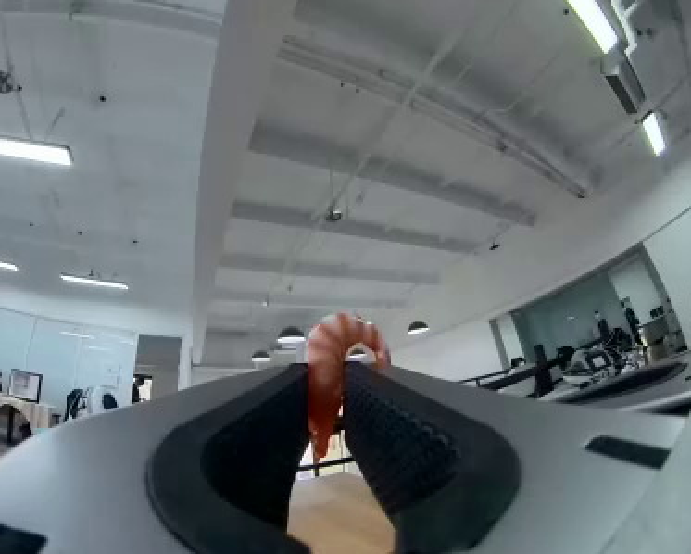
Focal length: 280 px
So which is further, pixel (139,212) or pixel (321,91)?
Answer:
pixel (139,212)
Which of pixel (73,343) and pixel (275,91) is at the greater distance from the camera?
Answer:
pixel (73,343)
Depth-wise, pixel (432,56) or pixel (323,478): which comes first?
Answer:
pixel (323,478)
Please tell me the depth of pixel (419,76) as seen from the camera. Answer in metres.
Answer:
2.05 m
